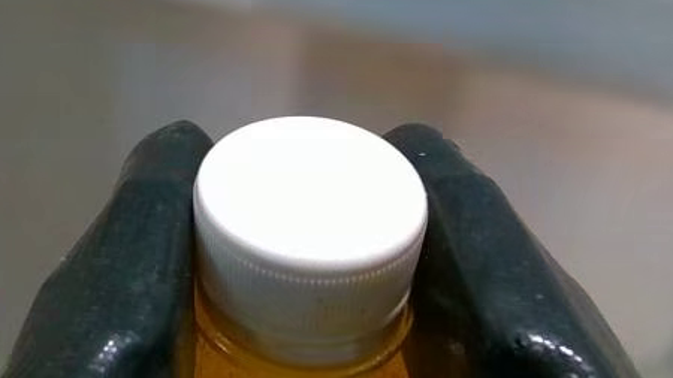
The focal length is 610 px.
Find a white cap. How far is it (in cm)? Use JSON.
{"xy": [313, 208], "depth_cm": 6.9}
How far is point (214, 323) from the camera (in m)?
0.072
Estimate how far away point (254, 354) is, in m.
0.071
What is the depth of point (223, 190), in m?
0.071
